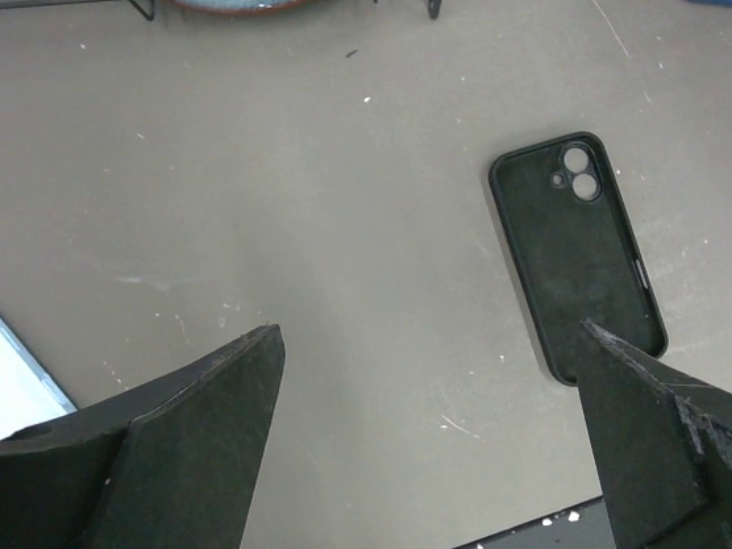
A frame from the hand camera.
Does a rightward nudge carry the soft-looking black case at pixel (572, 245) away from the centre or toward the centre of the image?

away from the centre

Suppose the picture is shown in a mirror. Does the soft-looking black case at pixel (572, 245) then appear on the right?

no

